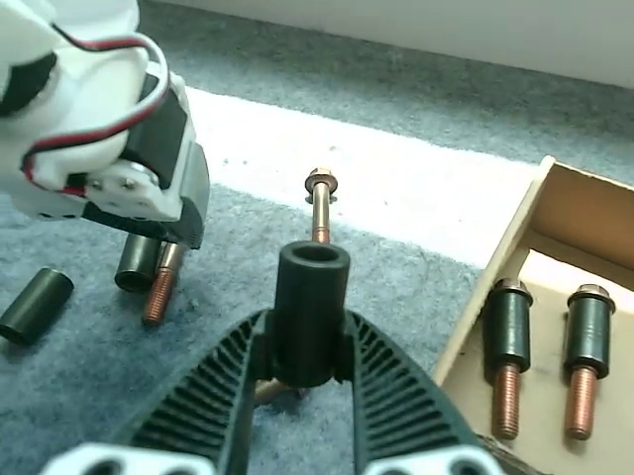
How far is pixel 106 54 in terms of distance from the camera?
0.140 metres

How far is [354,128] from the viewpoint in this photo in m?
0.333

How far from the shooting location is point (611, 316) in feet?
0.740

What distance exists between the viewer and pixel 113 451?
0.211 ft

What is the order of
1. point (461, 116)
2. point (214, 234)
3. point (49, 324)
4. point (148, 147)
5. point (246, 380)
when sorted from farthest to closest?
point (461, 116)
point (214, 234)
point (49, 324)
point (148, 147)
point (246, 380)

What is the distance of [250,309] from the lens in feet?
0.738

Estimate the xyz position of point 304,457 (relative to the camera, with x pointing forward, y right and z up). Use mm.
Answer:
(179, -10, -88)

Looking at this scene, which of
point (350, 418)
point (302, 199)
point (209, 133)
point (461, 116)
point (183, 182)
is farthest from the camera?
point (461, 116)

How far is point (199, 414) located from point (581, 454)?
0.170m

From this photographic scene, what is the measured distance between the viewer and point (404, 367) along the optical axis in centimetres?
9.8

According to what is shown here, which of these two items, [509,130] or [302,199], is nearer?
[302,199]

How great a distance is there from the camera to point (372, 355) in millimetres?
105

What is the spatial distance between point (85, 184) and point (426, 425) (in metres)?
0.121

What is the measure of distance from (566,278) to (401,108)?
0.594ft

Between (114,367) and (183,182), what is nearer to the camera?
(183,182)

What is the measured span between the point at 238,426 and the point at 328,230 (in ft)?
0.577

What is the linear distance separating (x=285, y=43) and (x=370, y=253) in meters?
0.265

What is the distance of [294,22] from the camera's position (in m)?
0.443

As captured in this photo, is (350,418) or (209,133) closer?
(350,418)

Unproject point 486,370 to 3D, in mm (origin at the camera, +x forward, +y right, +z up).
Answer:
(203, 72, -60)

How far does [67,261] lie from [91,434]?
100mm

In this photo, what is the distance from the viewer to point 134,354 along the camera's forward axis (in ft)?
0.679

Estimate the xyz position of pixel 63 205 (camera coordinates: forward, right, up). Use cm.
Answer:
(16.0, -9.4, 1.2)
